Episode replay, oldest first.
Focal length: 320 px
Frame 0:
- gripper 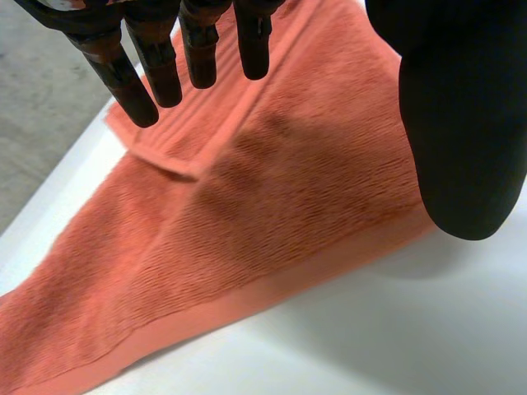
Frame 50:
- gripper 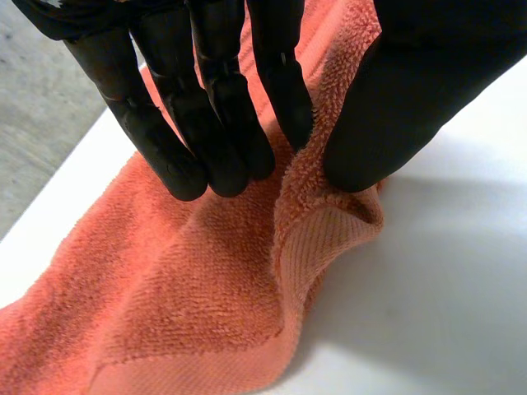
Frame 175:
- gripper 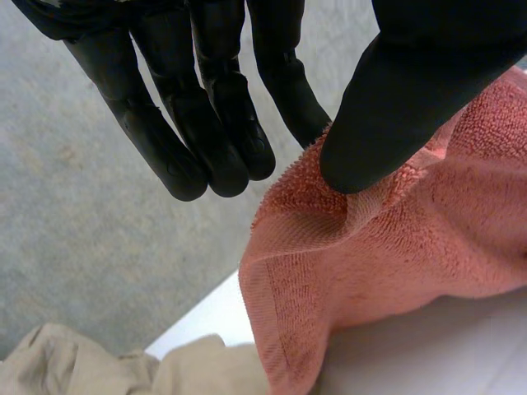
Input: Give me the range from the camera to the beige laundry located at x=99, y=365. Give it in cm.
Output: about 40.6 centimetres
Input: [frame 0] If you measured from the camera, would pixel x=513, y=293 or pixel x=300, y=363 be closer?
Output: pixel x=513, y=293
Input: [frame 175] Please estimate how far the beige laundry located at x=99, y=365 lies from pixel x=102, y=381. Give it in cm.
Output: about 5.3 centimetres
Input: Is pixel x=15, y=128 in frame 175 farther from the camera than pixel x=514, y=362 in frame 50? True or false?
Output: true
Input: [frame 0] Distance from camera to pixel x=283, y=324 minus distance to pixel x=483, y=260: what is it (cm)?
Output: about 3.0 centimetres
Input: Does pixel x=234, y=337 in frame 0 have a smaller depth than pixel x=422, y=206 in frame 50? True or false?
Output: false
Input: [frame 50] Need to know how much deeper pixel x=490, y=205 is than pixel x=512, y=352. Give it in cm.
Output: about 2.3 centimetres
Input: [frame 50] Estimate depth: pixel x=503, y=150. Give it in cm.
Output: about 12.2 centimetres
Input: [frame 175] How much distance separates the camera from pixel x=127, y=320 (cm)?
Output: about 67.8 centimetres
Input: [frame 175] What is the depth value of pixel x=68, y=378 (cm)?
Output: about 40.1 centimetres
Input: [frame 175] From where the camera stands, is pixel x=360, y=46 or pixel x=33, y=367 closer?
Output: pixel x=33, y=367
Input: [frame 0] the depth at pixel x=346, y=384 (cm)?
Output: about 12.4 centimetres
